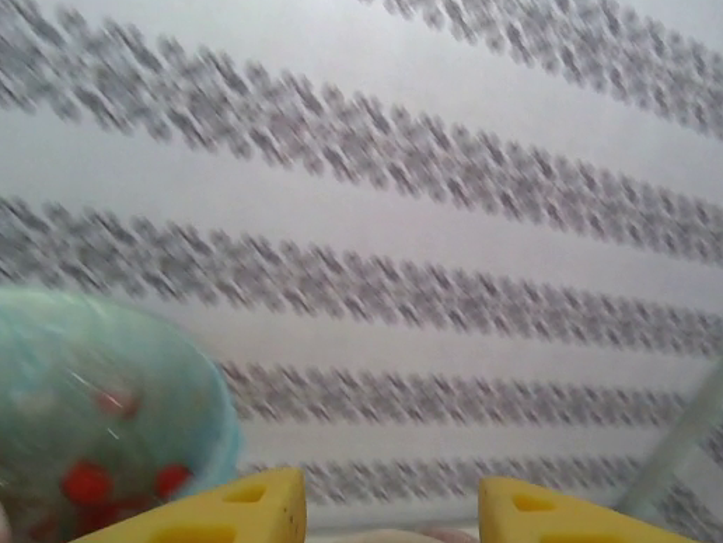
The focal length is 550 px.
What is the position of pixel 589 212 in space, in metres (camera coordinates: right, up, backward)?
(0.238, 0.061, -0.569)

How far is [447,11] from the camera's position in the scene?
0.43m

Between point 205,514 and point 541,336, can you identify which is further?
point 541,336

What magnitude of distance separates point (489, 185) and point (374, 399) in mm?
263

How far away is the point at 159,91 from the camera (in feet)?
1.31

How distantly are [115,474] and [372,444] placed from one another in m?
0.30

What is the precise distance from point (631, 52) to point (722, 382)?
0.53m

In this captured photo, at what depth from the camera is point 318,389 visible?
579 mm

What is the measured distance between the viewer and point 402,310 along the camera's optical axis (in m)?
0.56

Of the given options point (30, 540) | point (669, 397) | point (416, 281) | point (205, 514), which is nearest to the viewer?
point (205, 514)

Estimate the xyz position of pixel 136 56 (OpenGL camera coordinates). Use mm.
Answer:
(-152, 145, -385)

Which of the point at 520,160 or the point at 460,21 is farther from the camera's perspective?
the point at 520,160

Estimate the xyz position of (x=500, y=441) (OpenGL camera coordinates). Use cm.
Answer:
(18.5, -22.5, -71.3)

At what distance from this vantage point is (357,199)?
19.16 inches

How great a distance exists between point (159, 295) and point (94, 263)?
56mm

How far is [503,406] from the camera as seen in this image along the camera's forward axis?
681mm

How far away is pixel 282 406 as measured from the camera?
575mm

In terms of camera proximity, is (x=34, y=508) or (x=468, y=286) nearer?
(x=34, y=508)

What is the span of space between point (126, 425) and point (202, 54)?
29.1 centimetres

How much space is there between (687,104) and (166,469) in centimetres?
58.3

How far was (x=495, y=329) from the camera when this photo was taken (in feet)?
2.00

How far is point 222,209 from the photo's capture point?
0.46m

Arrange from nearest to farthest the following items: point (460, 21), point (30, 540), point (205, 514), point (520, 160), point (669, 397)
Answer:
1. point (205, 514)
2. point (30, 540)
3. point (460, 21)
4. point (520, 160)
5. point (669, 397)
